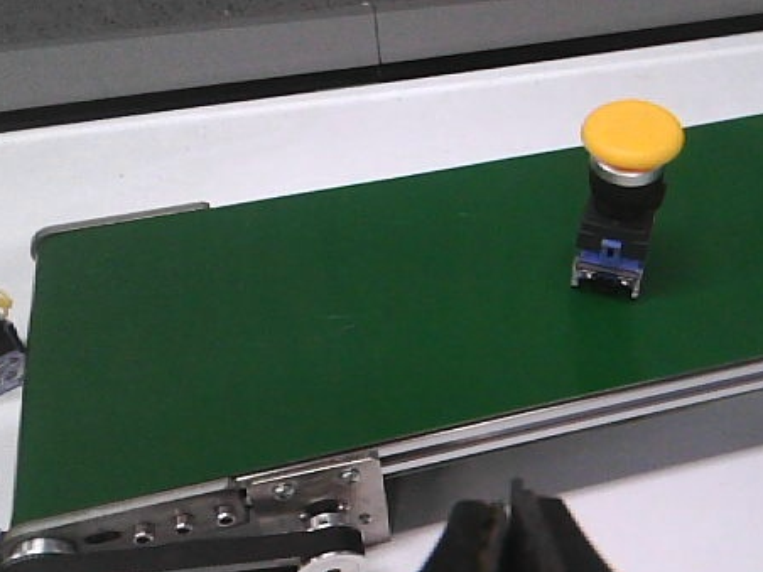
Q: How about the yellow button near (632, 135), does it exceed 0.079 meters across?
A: nope
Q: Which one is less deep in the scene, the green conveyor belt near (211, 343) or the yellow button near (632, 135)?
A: The closer one is the yellow button.
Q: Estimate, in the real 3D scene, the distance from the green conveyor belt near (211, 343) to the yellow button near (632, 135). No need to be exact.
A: They're about 19 centimeters apart.
